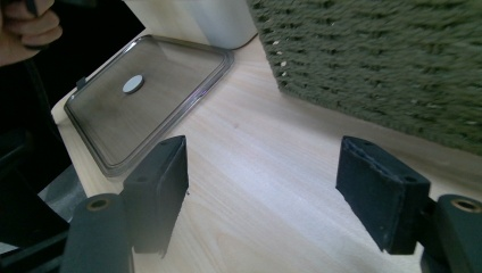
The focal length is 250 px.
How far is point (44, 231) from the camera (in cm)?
41.6
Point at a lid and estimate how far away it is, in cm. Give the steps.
Pixel: (131, 102)
Edges: (87, 145), (193, 43)
Apparent size = √((193 − 87)² + (145 − 43)²) = 147 px
Physical size ≈ 20.4 cm
Distance = focal length × physical size / apparent size = 250 × 20.4 / 147 = 34.7 cm
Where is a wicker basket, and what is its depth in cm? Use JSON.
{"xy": [379, 59], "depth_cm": 13.7}
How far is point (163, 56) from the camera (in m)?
0.39
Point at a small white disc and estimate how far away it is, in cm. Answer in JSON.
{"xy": [134, 82], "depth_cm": 36.7}
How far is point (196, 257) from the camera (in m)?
0.17
